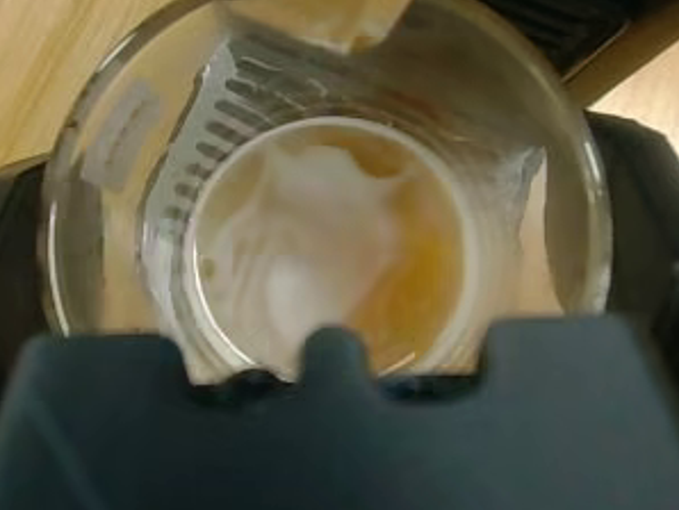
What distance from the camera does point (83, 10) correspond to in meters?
0.202

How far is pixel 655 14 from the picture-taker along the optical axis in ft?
0.285

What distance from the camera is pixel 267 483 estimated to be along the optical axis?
0.048 m

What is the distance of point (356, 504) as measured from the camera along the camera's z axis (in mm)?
47

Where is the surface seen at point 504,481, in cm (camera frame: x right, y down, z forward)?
(1.1, 1.5, 4.8)

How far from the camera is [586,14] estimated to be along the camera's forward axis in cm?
9.1

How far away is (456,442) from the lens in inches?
1.97

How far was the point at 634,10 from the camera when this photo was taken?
0.087m

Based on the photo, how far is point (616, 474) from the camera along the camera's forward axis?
48 mm

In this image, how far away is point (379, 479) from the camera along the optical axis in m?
0.048
